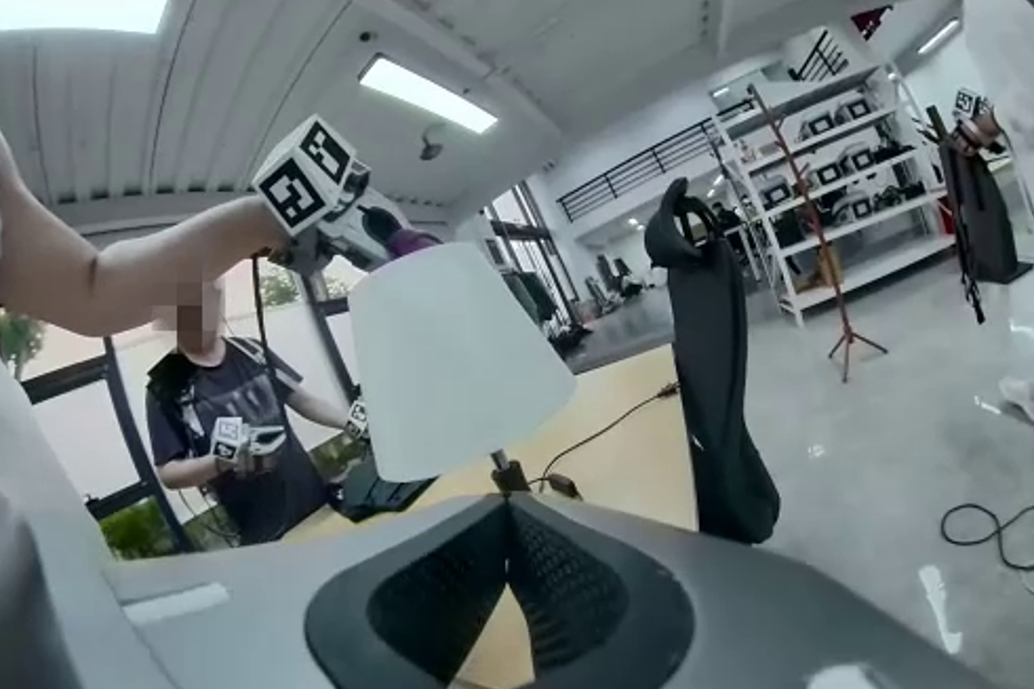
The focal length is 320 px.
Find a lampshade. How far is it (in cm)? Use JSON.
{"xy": [445, 359], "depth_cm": 22.6}
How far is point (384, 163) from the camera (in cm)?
265.2
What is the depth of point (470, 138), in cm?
284.1
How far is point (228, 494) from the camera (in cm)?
61.7
